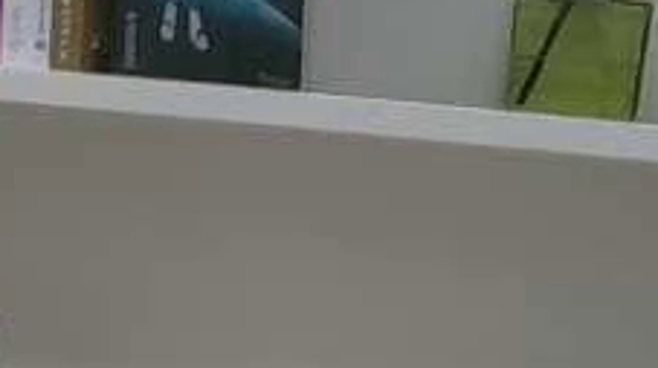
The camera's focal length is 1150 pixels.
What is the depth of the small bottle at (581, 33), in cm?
72.6
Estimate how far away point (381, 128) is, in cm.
50.6
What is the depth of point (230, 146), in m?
0.780
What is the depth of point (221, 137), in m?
0.792
